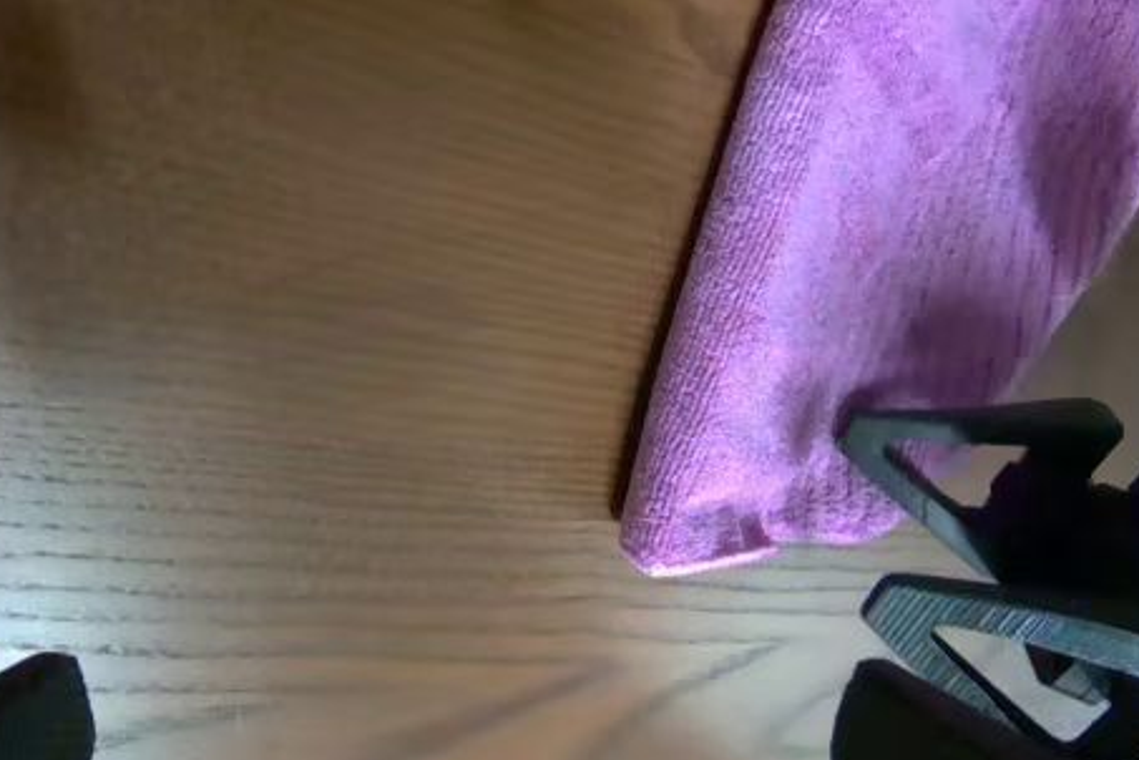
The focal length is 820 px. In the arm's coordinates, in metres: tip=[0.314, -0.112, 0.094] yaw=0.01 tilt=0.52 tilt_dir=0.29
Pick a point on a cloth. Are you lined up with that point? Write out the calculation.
Cloth: at (941, 154)
Spot straight below the gripper: (226, 429)
Error right in the picture ≈ 0.229 m
Error up in the picture ≈ 0.061 m
Picture right, in the arm's axes = (cos(yaw), sin(yaw)) = (cos(0.01), sin(0.01)) = (1.000, 0.010)
Picture up, in the arm's axes = (-sin(yaw), cos(yaw)) = (-0.010, 1.000)
Move = error right × picture right + error up × picture up = 0.229 × (1.000, 0.010) + 0.061 × (-0.010, 1.000) = (0.228, 0.063) m
Target = tip + move = (0.314, -0.112) + (0.228, 0.063) = (0.542, -0.049) m
Length of the move = √(0.228² + 0.063²) = 0.237 m
Lined up (within 0.02 m)? 0.237 ≥ 0.02, so no
